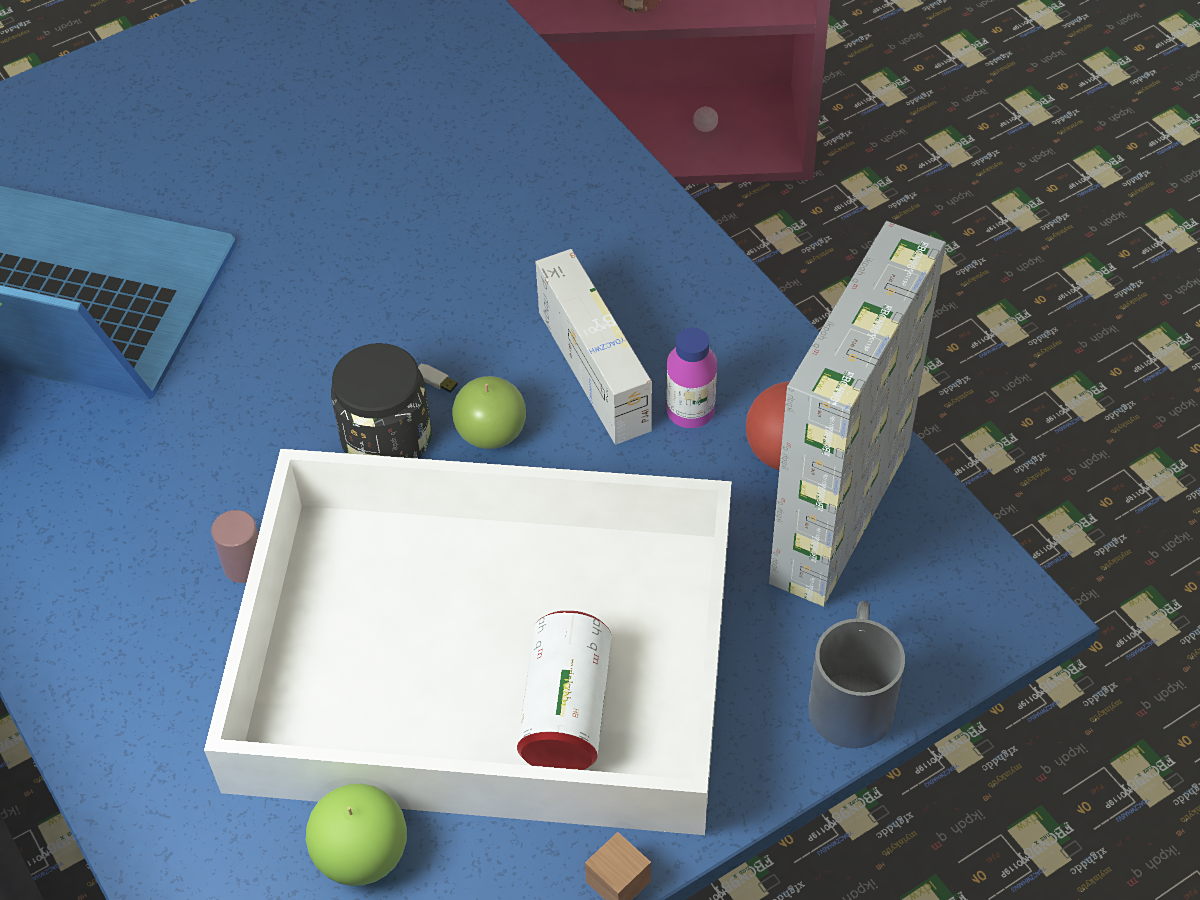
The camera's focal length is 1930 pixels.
(1) What's the camera depth reading for the plug at [437, 378] (meters)? Leave out the unit.
Solution: 1.84
(2) What depth would a depth sensor at the camera report for the box at [853, 411] (meters)? Leave out the unit.
Solution: 1.47
(3) What is the depth value of the cube at [618, 870] (meters)? Leave out the unit.
Solution: 1.50
(4) Please tell me the depth of the cylinder at [235, 543] as seen from the camera. Report lengths in meters. Leave out the unit.
Solution: 1.67
(5) Can you tell how far point [803, 336] is from the camera (meters)? Leave out the unit.
Solution: 1.87
(6) please estimate depth for point [685, 372]
Report lengths in meters. Leave out the unit.
Solution: 1.75
(7) Farther one, point [390, 406] or point [374, 68]?
Solution: point [374, 68]
